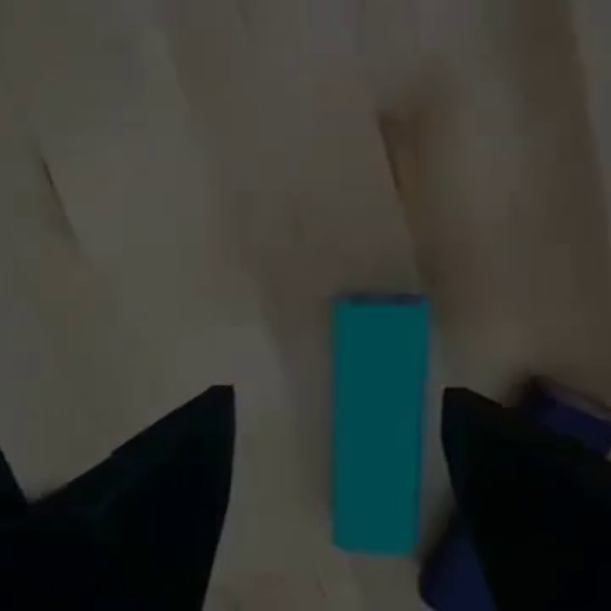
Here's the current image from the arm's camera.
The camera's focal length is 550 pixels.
Only counting the approach direction, the cyan block at (379, 421) is forward of the fingertip plane by 0.03 m.
The sideways and vertical offset from the gripper's axis to the purple bar at (571, 416) is 0.06 m right and 0.02 m down.
The axial distance from the jaws to the purple bar at (571, 416) is 0.03 m.
The lateral correction needed for the cyan block at (379, 421) is to the right.
